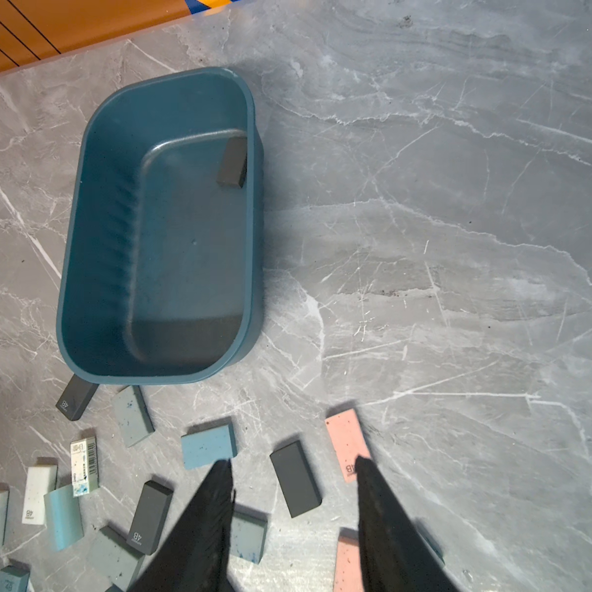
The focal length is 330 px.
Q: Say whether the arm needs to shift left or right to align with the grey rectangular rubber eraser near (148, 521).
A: left
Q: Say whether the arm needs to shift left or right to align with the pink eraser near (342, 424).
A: right
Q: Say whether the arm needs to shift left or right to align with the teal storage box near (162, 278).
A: left
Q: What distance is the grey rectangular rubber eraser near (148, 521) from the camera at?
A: 27.2cm
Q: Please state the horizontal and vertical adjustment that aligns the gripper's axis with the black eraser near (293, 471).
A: 0.2cm to the left and 14.3cm down
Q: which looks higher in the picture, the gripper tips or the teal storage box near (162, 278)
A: the teal storage box near (162, 278)
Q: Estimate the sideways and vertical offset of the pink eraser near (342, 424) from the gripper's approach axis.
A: 3.5cm to the right and 11.2cm down
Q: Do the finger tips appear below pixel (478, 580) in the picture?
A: no
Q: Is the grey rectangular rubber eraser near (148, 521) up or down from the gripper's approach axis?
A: down
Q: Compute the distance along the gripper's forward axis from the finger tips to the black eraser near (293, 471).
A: 10.7cm
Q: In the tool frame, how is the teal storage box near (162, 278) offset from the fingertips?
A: 13.1cm to the left, 4.8cm down and 23.0cm forward
